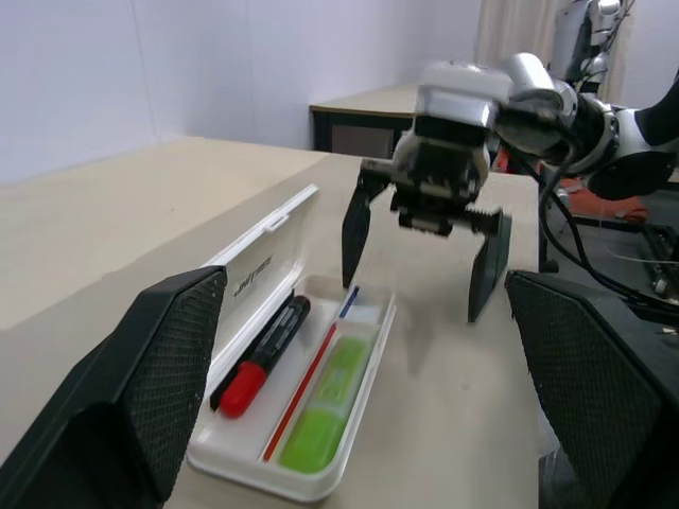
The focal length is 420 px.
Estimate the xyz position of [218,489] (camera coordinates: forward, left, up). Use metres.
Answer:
(0.205, 0.059, -0.115)

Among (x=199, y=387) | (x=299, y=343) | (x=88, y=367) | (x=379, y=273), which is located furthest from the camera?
(x=379, y=273)

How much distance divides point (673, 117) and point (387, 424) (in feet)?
1.089

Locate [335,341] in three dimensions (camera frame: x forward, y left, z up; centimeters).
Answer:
(30.6, 0.2, -6.2)

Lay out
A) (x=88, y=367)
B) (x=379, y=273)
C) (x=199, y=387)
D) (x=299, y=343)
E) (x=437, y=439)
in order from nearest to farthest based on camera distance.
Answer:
(x=88, y=367) → (x=199, y=387) → (x=437, y=439) → (x=299, y=343) → (x=379, y=273)

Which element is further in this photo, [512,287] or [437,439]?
[437,439]

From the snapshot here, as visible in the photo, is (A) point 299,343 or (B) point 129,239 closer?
(A) point 299,343

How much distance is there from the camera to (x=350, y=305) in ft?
1.143

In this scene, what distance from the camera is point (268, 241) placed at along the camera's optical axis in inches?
9.38

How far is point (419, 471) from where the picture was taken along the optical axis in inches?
8.55

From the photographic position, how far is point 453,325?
1.099 feet

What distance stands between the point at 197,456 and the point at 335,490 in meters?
0.074

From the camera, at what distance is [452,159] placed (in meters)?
0.238

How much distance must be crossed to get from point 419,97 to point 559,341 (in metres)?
0.187

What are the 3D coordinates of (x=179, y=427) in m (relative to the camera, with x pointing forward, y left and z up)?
(0.074, 0.028, -0.031)

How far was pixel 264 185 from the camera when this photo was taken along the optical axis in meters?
0.657

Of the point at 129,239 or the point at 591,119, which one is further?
the point at 129,239

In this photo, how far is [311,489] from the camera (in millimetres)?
203

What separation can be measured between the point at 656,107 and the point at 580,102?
7.1 centimetres

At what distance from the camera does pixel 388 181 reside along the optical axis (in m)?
0.300

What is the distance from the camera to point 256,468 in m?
0.211

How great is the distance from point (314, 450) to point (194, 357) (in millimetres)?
163
